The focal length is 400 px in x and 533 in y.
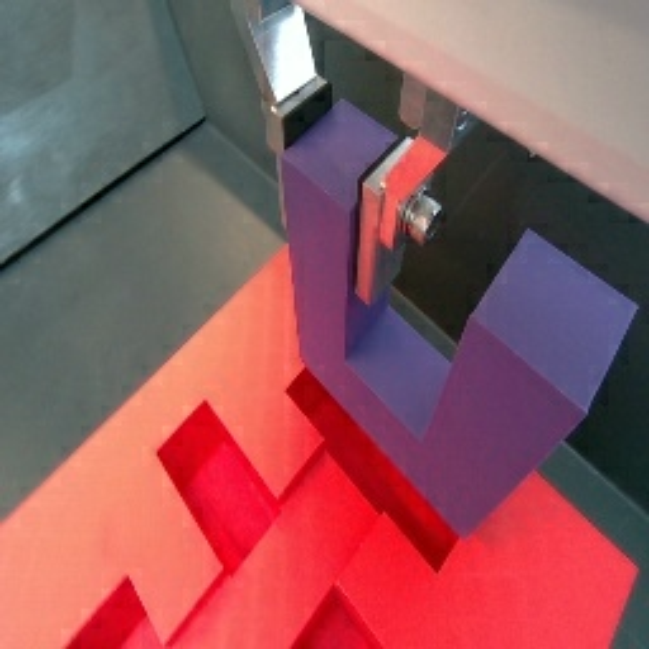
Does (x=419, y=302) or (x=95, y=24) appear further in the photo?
(x=95, y=24)

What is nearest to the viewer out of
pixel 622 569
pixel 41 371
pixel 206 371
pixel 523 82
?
pixel 523 82

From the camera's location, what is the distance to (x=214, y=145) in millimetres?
415

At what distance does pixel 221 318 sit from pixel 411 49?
0.19 metres

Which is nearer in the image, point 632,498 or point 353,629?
point 353,629

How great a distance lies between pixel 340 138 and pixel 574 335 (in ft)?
0.27

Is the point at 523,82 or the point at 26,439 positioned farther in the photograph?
the point at 26,439

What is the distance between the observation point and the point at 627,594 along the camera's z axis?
0.17 m

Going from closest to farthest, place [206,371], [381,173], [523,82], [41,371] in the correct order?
[523,82] < [381,173] < [206,371] < [41,371]

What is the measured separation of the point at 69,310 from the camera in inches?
12.83

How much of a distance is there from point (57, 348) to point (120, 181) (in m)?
0.15

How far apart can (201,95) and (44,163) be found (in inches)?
6.29

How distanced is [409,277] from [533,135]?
0.791 feet

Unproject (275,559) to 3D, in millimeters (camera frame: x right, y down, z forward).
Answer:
(-21, 86, 192)

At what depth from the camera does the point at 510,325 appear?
100 millimetres

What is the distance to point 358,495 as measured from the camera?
204mm

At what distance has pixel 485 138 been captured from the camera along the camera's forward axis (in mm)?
234

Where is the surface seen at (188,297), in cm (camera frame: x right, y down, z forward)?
(-10.6, -1.6, 32.6)

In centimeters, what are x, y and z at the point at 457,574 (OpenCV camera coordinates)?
(6.3, 8.5, 17.7)

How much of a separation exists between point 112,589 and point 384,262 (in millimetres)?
167

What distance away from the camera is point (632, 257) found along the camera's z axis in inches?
7.84

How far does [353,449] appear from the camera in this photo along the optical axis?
0.23m

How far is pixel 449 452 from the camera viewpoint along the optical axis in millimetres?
146
